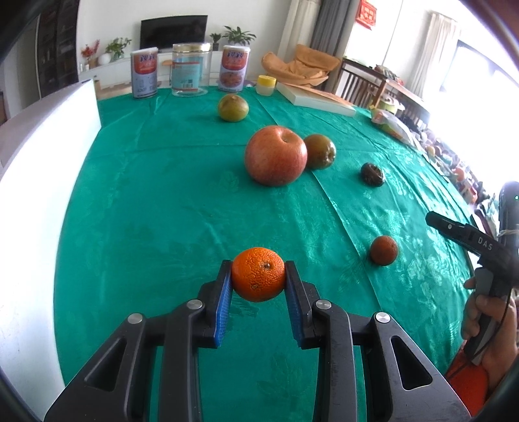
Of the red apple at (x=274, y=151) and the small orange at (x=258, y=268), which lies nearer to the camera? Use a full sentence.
Depth-wise, of the red apple at (x=274, y=151) and the small orange at (x=258, y=268), the nearer is the small orange.
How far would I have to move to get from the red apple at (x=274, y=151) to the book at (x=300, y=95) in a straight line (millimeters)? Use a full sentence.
The segment joining the red apple at (x=274, y=151) and the book at (x=300, y=95) has a length of 345mm.
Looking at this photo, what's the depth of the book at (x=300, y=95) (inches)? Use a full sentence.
The book at (x=300, y=95) is at a depth of 16.7in.
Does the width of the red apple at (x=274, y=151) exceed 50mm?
Yes.
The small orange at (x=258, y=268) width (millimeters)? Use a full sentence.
The small orange at (x=258, y=268) has a width of 29mm.
